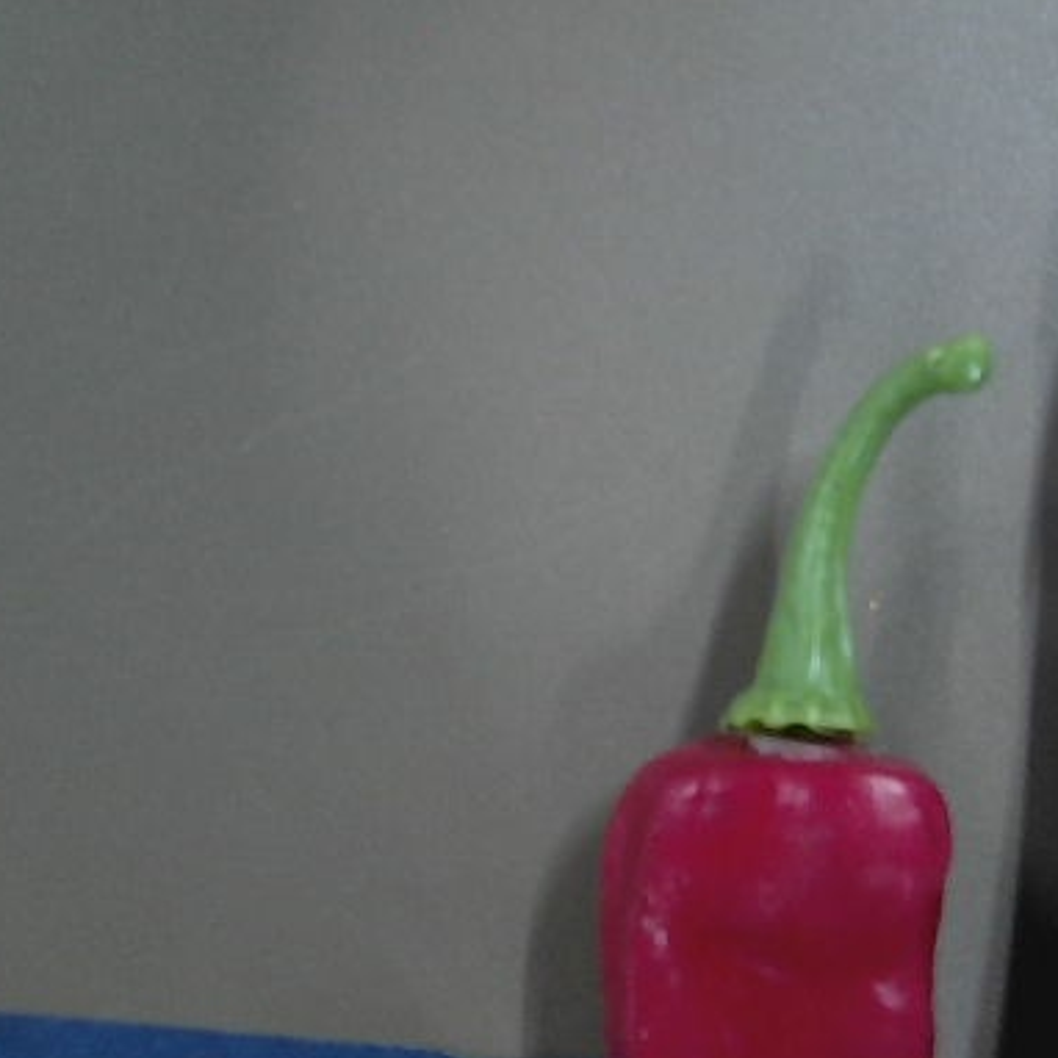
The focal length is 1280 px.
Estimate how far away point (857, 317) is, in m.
0.176
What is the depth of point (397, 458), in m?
0.170
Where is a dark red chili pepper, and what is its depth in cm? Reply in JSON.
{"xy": [776, 854], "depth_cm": 13.8}
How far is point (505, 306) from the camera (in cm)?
17.2
